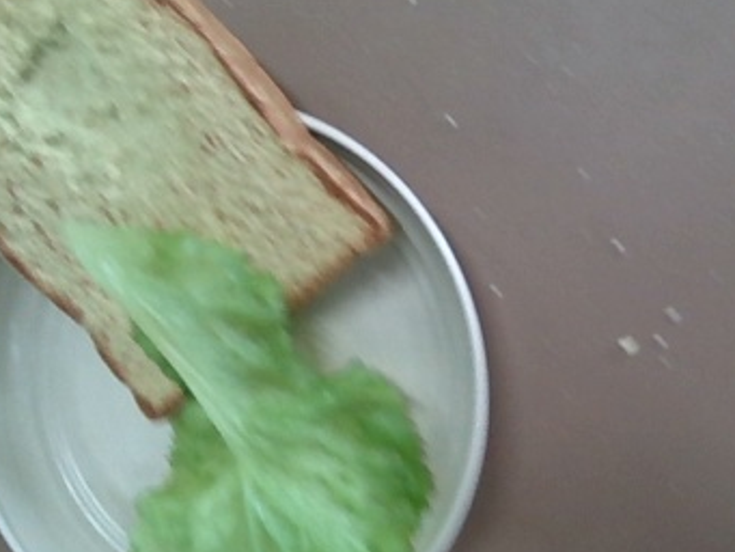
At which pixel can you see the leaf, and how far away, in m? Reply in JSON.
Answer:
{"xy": [276, 488], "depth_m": 0.244}

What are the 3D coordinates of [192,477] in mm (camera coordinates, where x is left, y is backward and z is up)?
(53, -266, -62)

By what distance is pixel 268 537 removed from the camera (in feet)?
0.786

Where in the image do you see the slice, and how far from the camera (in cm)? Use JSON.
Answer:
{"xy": [123, 134], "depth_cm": 28.6}

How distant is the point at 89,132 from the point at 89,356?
0.093 m

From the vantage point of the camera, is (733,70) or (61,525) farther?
(61,525)

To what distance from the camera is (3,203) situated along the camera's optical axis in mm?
303

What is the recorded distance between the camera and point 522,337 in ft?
0.937

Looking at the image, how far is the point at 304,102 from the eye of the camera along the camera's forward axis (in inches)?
12.32

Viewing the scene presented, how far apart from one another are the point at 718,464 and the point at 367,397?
119mm

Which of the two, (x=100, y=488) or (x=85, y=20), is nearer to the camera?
(x=85, y=20)

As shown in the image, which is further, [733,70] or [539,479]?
[539,479]

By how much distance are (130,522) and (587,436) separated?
6.93 inches

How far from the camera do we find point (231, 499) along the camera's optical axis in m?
0.249

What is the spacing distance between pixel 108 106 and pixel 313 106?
69 mm

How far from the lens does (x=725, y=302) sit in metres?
0.263

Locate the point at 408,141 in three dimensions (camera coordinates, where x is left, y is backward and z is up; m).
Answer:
(-0.015, -0.299, 0.048)

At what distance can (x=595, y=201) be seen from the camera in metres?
0.277

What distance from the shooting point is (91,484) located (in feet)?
1.107
